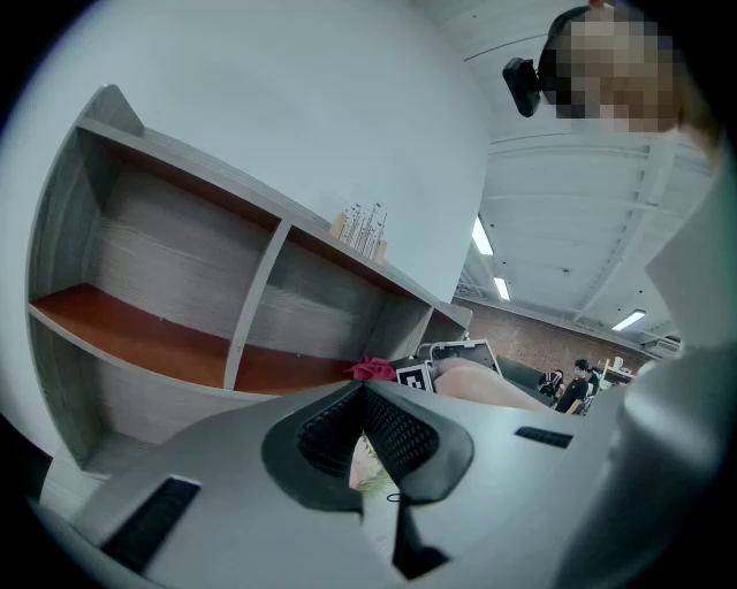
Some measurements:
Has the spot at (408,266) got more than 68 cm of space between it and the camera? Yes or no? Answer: no
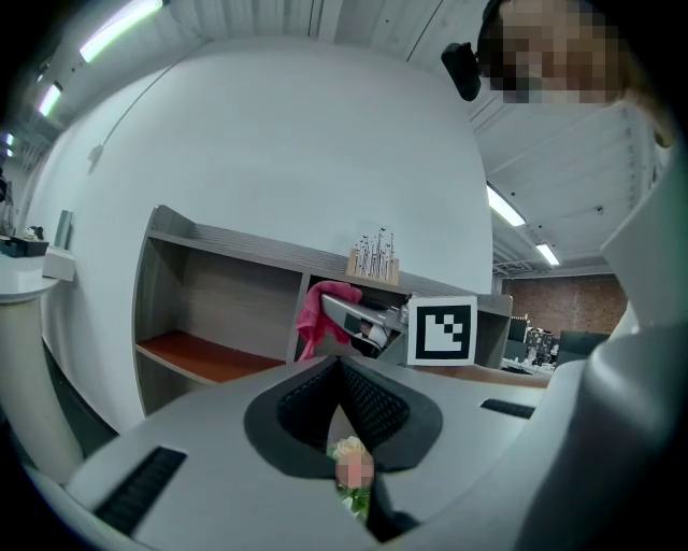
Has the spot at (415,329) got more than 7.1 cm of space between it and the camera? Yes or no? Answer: yes
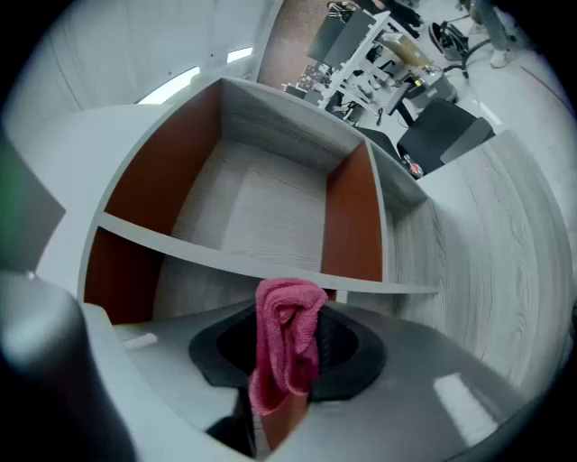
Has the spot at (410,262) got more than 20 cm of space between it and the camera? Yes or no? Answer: yes
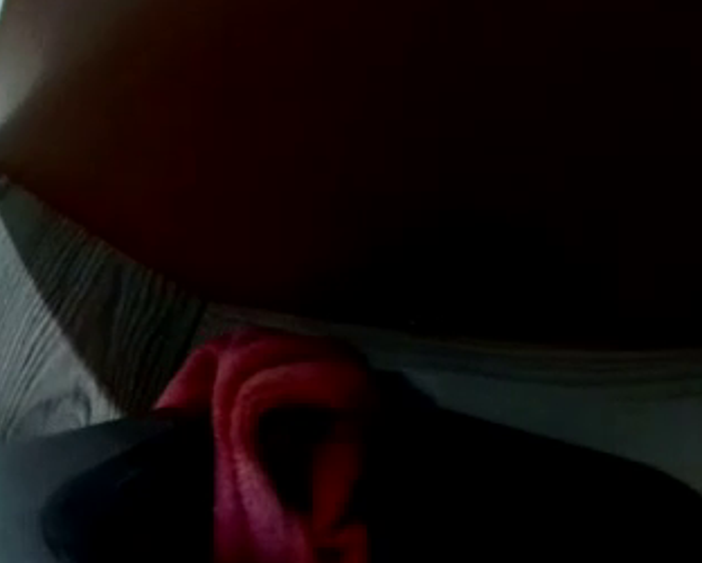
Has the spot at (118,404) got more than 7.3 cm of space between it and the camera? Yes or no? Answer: yes
